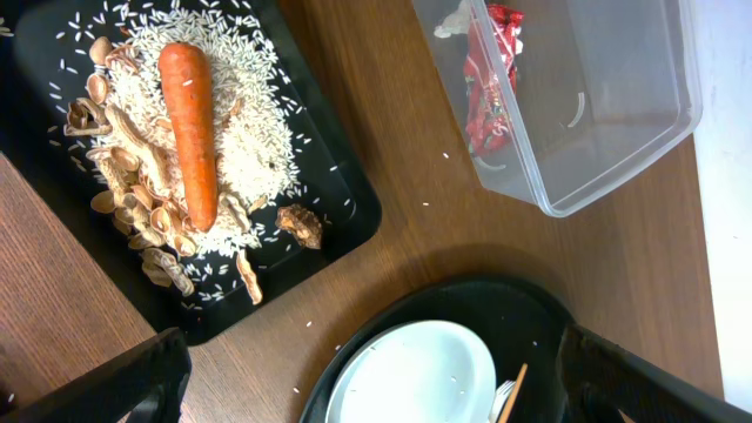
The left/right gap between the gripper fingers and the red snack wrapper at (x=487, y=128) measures ninety-one millimetres right.
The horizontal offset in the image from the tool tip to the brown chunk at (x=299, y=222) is sixty-two millimetres left.
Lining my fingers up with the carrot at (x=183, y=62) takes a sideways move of one hundred twenty-seven millimetres left.
